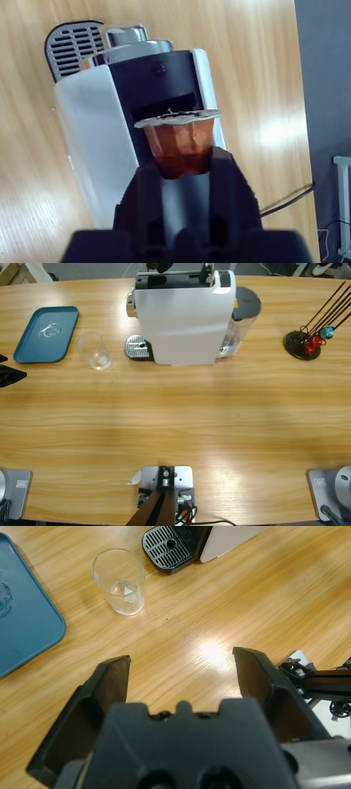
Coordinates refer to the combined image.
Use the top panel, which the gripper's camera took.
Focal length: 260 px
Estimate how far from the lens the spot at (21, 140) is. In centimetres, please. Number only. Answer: 31.0
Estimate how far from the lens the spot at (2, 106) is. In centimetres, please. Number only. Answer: 30.2
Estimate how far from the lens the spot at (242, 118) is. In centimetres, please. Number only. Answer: 44.1
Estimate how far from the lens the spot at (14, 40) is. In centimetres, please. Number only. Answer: 30.7
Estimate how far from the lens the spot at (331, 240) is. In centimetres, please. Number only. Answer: 174.0
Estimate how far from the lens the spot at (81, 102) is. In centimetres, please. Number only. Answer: 14.9
